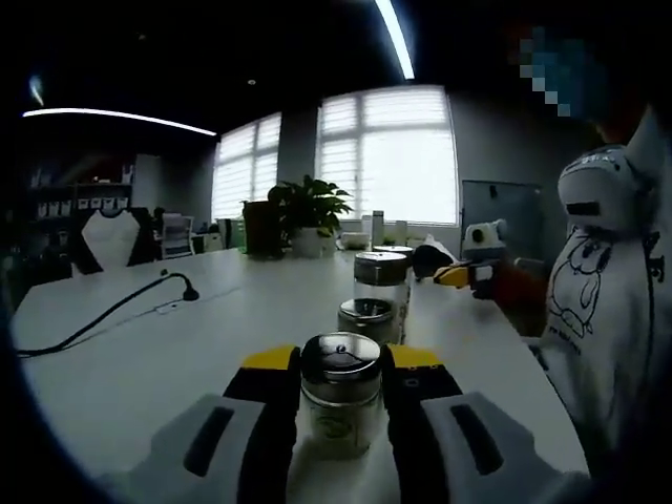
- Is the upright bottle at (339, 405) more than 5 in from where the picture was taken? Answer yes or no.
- no
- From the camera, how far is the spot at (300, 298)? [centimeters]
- approximately 44.3 cm
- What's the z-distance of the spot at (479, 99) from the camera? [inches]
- approximately 71.2 in
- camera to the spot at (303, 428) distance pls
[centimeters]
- approximately 13.0 cm
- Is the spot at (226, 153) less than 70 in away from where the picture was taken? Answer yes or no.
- no
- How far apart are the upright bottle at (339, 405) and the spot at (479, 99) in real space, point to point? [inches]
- approximately 119.1 in
